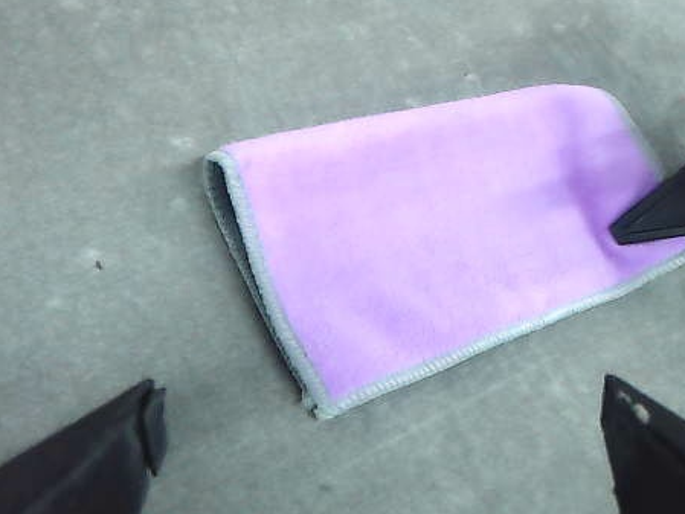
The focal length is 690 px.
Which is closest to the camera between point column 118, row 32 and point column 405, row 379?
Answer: Point column 405, row 379.
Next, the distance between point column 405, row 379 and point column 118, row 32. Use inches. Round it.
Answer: Around 8 inches.
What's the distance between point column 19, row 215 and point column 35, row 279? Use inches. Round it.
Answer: Around 1 inch.
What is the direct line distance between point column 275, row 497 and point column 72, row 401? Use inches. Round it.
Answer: Around 3 inches.
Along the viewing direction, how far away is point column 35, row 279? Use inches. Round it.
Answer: Around 11 inches.
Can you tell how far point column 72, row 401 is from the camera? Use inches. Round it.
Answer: Around 10 inches.
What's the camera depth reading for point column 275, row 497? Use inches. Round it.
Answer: Around 10 inches.
